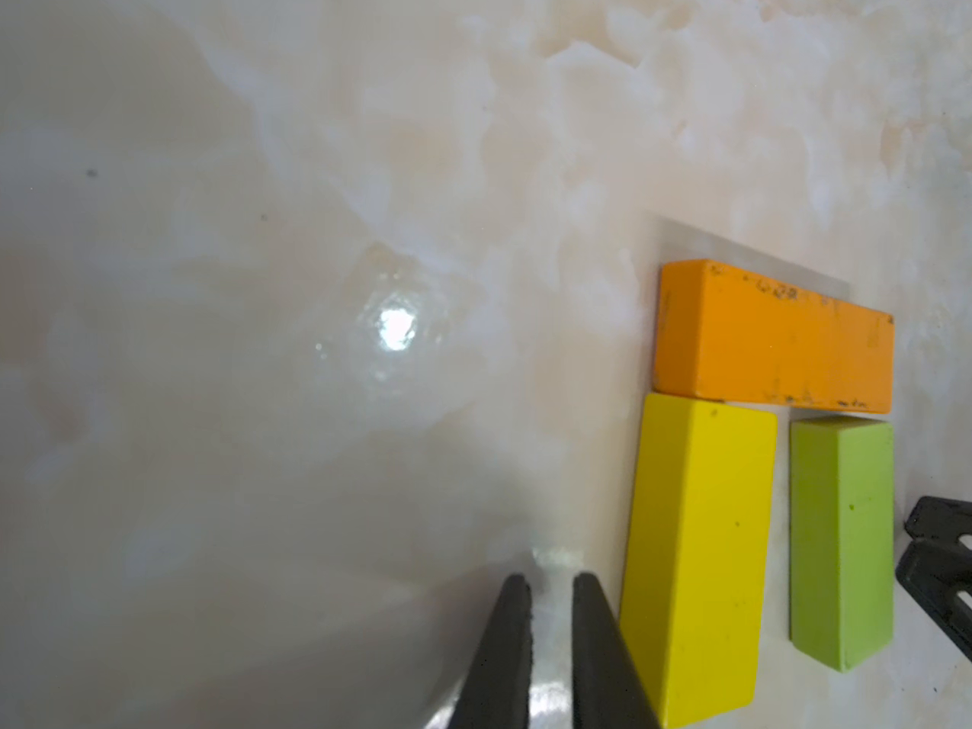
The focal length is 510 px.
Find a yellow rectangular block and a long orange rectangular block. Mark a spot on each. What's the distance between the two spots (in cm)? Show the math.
Yellow rectangular block: pixel (691, 611), depth ≈ 10.4 cm
Long orange rectangular block: pixel (756, 341), depth ≈ 11.8 cm
Gap across the image ≈ 5.4 cm
Depth gap = 11.8 - 10.4 = 1.4 cm
Total distance = √(gap across the image² + depth gap²) = √(5.4² + 1.4²) = 5.6 cm
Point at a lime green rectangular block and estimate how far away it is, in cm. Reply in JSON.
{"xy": [843, 522], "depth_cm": 13.5}
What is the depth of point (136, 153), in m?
0.068
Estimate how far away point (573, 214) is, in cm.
10.7
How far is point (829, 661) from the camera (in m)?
0.134
